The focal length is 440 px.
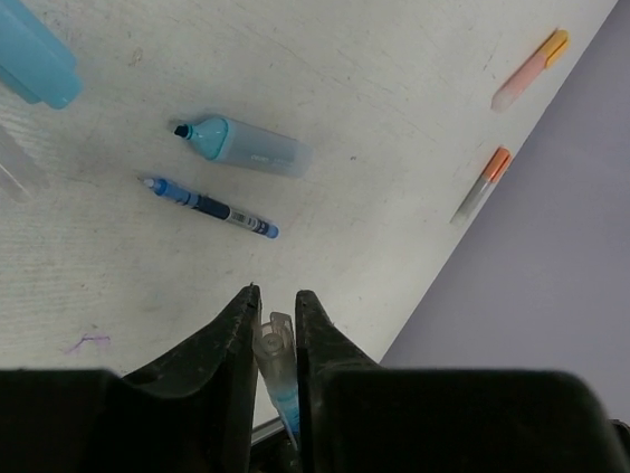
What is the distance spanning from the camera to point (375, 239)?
0.467 metres

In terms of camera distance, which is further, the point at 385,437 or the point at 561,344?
the point at 561,344

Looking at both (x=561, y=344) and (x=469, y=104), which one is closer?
(x=469, y=104)

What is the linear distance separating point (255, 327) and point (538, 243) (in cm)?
67.2

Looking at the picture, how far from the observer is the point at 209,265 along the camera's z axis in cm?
29.1

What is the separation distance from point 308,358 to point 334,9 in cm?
21.9

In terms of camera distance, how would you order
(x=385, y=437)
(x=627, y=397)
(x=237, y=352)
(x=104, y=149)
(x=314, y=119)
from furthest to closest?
(x=627, y=397) > (x=314, y=119) > (x=104, y=149) > (x=237, y=352) > (x=385, y=437)

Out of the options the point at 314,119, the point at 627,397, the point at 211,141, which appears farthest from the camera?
the point at 627,397

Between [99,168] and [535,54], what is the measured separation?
482 millimetres

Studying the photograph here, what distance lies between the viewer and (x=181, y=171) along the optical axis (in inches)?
9.08

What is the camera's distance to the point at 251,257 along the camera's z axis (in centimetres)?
32.1

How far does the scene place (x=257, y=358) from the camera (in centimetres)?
12.6

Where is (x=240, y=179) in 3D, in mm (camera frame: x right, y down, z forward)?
(-46, -35, 267)

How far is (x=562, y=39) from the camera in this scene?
0.493 meters

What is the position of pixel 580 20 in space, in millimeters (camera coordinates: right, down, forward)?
(316, -257, 541)

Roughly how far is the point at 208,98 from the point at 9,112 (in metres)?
0.088

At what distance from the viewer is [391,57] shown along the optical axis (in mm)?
310

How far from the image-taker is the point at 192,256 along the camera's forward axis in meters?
0.274

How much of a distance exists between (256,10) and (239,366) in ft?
0.593

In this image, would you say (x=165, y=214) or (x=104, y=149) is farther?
(x=165, y=214)

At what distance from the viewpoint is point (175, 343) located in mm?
312

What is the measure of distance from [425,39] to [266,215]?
0.568 ft

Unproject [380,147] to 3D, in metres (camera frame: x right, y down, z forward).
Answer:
(0.053, -0.073, 0.366)
